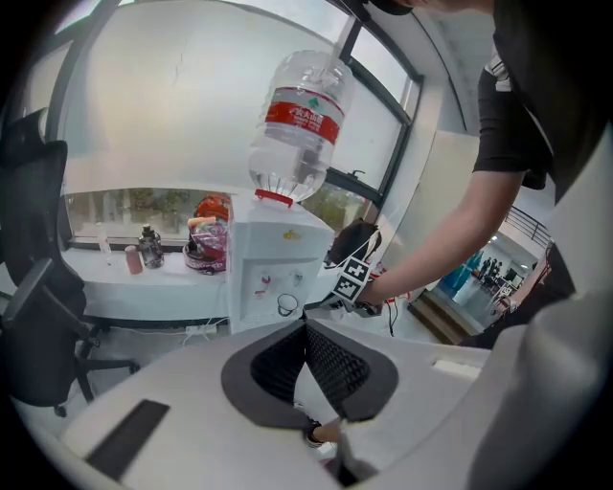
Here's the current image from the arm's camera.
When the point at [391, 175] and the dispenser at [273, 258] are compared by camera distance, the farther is the point at [391, 175].
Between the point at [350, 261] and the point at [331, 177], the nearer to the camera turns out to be the point at [350, 261].
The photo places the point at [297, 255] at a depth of 42.6 cm.
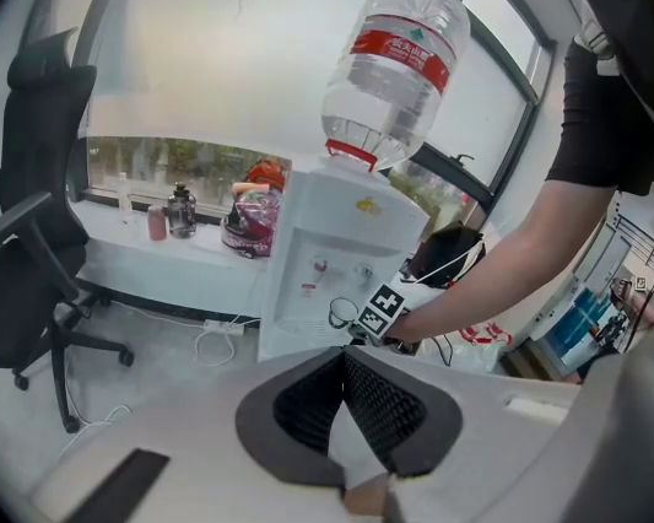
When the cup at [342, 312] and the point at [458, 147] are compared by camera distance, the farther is the point at [458, 147].
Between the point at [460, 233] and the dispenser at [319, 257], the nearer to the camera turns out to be the dispenser at [319, 257].
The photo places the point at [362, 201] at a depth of 30.9 cm.
